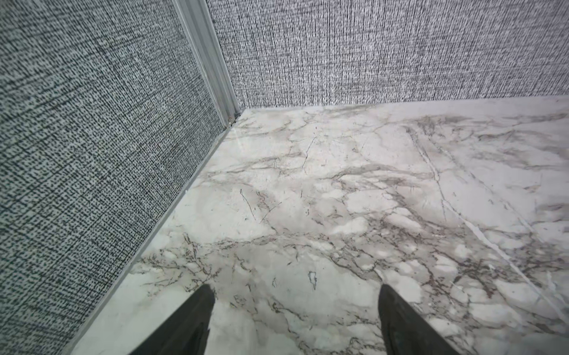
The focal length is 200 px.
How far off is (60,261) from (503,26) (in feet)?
2.288

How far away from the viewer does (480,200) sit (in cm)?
21.8

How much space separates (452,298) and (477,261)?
46 mm

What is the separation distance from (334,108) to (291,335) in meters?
0.366

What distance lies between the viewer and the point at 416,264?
0.182 m

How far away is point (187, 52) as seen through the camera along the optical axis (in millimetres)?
387

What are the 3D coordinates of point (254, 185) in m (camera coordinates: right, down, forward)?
(-0.047, 0.008, 0.274)

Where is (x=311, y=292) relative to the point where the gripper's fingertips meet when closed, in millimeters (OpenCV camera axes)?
(21, 45, 85)

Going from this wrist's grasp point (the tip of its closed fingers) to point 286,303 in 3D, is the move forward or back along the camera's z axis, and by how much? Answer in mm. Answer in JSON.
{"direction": "forward", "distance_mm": 81}

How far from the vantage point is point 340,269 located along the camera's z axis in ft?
0.620

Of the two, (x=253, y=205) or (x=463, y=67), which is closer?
(x=253, y=205)

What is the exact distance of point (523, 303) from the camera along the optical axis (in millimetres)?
154

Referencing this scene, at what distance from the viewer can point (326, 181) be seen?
26.1 cm

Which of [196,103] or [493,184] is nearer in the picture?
[493,184]

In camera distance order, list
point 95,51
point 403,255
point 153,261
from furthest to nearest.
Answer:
1. point 95,51
2. point 153,261
3. point 403,255

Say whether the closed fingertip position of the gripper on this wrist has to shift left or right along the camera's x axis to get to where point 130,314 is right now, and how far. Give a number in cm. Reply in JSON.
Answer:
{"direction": "left", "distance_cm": 14.8}

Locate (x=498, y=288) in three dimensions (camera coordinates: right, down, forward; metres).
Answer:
(0.172, 0.084, 0.162)

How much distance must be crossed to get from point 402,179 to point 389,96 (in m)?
0.242

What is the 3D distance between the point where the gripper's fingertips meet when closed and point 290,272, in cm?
10.4

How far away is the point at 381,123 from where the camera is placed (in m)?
0.341

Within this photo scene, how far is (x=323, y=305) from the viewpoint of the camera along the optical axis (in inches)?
6.75

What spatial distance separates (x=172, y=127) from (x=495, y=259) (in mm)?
461

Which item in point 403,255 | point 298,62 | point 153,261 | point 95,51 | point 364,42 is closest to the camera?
point 403,255

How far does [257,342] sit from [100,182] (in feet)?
0.879

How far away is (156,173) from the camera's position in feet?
1.091

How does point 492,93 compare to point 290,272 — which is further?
point 492,93

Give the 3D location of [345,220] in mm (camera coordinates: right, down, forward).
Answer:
(63, 43, 221)
